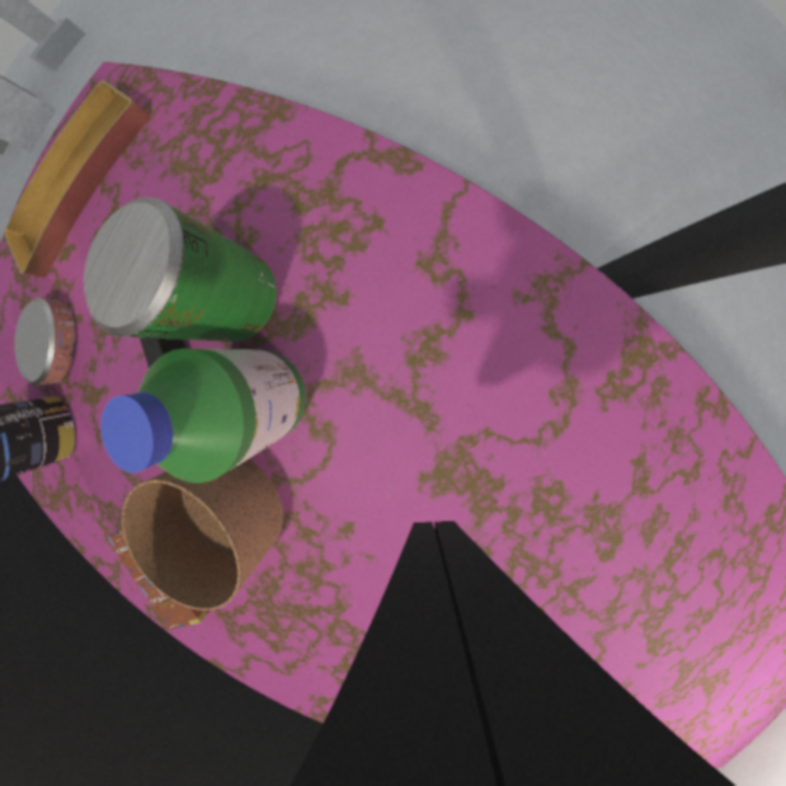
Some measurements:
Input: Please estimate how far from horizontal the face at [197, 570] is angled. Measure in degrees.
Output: 90
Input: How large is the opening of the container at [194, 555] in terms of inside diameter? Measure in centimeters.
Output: 9
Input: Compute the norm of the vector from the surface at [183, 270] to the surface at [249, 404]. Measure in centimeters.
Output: 7
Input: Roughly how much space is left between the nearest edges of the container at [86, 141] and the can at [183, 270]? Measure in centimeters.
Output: 19
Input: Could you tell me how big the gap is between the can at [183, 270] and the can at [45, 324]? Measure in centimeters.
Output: 16
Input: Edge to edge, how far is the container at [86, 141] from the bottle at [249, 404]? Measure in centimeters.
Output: 26
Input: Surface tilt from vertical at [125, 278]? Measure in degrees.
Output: 90
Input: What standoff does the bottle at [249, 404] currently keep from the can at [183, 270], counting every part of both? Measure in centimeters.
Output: 1
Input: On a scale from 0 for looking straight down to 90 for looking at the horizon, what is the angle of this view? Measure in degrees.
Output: 7
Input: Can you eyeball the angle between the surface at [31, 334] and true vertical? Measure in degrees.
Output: 90
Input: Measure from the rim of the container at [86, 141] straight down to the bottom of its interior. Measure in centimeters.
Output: 3
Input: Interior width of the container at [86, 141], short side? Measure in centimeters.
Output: 9
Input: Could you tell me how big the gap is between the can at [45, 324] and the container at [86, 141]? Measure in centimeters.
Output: 4
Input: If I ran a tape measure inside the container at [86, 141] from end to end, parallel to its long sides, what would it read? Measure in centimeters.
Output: 20
